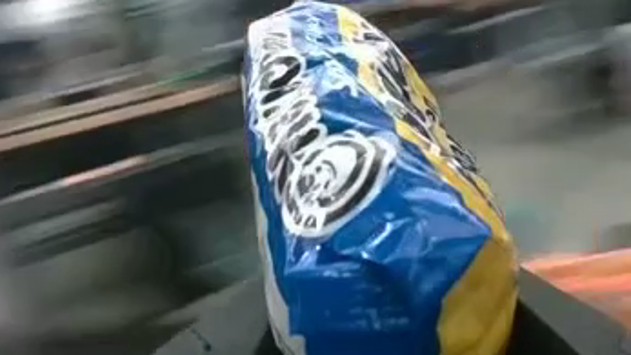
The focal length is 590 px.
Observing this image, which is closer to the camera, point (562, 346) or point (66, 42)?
point (562, 346)

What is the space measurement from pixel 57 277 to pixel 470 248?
286.6cm

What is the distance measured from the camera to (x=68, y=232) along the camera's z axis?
8.621 feet

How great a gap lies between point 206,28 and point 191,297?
1536 millimetres

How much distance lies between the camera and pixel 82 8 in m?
3.14

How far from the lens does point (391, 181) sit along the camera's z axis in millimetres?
73

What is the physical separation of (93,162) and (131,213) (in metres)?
0.36

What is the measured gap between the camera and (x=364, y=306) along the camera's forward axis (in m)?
0.07

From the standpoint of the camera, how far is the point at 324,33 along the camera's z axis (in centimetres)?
10.5

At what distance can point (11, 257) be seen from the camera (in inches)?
104.95

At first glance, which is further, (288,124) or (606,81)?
(606,81)

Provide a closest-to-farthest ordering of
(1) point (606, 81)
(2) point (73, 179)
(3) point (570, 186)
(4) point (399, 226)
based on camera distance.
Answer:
(4) point (399, 226) → (2) point (73, 179) → (3) point (570, 186) → (1) point (606, 81)

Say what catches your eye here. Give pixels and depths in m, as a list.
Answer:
- yellow-and-blue noodle packet [368,244]: 0.068 m

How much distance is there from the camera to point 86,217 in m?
2.61

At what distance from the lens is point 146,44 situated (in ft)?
10.66

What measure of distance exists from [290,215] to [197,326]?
19 millimetres

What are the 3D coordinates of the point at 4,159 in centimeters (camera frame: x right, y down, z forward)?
(-139.4, -8.2, 268.4)

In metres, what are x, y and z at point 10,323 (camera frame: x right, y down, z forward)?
(-1.344, 0.641, 2.630)
